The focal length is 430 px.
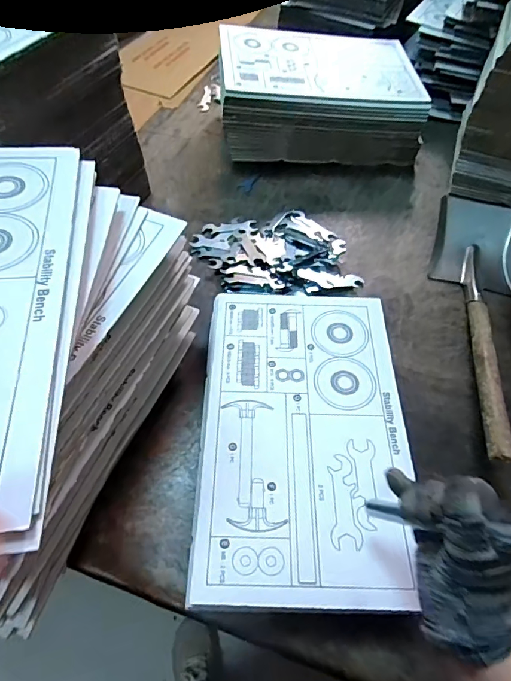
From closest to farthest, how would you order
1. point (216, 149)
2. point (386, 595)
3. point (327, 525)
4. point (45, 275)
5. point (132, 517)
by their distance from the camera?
1. point (45, 275)
2. point (386, 595)
3. point (327, 525)
4. point (132, 517)
5. point (216, 149)

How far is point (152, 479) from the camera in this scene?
516 millimetres

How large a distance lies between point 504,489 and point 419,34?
3.164ft

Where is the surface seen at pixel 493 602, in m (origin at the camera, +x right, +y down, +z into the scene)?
(0.159, 0.174, 0.287)

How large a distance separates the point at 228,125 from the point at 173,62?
0.482 metres

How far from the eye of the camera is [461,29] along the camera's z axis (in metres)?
0.897

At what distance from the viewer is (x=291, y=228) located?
0.757 m

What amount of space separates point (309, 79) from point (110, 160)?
400 mm

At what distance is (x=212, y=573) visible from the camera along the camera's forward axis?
1.321 feet

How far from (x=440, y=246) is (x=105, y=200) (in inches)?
21.78

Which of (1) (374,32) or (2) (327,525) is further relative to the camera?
(1) (374,32)

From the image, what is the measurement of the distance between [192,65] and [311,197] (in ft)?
1.851

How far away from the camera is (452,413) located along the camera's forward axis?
565 millimetres

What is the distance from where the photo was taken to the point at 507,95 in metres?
0.683

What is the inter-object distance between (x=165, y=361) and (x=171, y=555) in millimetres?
217

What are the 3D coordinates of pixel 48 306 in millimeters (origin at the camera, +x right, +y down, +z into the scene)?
(-156, -26, 326)

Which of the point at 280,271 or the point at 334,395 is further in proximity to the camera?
the point at 280,271

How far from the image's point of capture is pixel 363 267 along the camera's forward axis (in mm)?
721

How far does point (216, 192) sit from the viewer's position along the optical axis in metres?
0.814

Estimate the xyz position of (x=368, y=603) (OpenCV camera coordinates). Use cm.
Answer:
(10.0, 23.4, 38.3)

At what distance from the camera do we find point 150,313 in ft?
1.507

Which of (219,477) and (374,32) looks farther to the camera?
(374,32)

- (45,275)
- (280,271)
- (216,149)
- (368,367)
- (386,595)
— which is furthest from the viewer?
(216,149)
